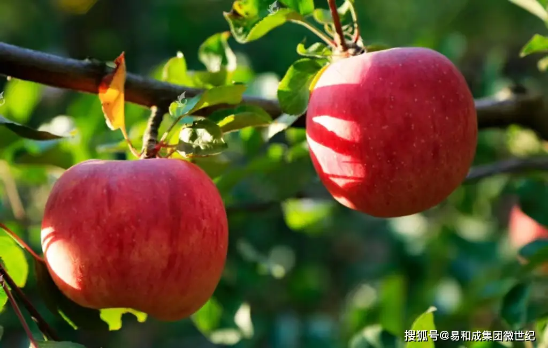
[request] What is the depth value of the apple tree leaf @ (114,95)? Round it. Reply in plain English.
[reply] Estimated at 45 centimetres.
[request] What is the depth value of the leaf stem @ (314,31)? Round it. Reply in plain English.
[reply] Estimated at 47 centimetres.
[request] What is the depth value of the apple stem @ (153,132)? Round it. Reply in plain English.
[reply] Estimated at 47 centimetres.
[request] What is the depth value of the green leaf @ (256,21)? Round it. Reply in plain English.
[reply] Estimated at 47 centimetres.
